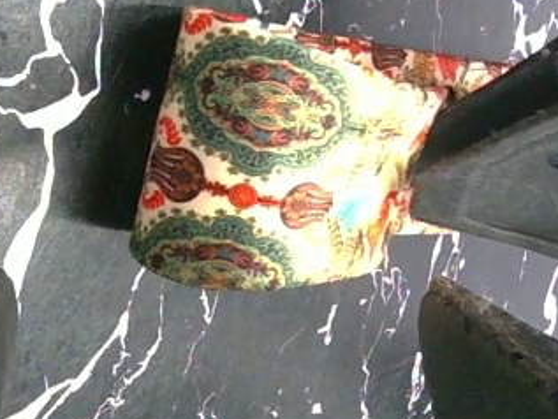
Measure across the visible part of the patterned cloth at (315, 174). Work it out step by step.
Actual span ≈ 5.7 cm
Edge pixels: (294, 286), (341, 37)
Span in pixels = √((341 − 294)² + (286 − 37)²) = 253 px
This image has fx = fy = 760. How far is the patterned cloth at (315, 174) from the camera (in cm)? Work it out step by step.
Distance = focal length × actual span / span in pixels = 760 × 5.7 / 253 = 17.1 cm
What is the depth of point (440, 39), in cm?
26.7
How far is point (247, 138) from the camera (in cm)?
16.4
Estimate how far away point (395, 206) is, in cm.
20.3
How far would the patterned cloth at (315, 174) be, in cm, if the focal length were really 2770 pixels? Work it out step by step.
Distance = focal length × actual span / span in pixels = 2770 × 5.7 / 253 = 62.4 cm
